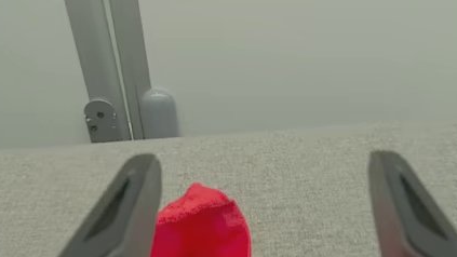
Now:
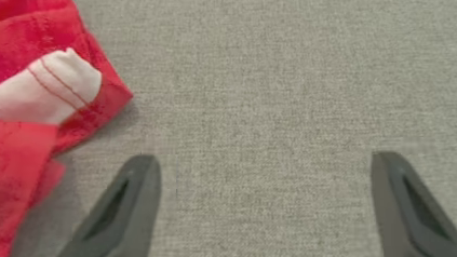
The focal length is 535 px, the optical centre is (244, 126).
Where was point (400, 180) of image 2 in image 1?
on the gripper
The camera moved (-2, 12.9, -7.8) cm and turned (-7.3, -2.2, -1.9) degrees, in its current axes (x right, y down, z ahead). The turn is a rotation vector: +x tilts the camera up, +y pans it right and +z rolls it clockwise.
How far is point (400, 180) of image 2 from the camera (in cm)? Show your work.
Match in image 1: it moves with the camera, so can't triangulate
Depth by eye ≈ 9.6 cm
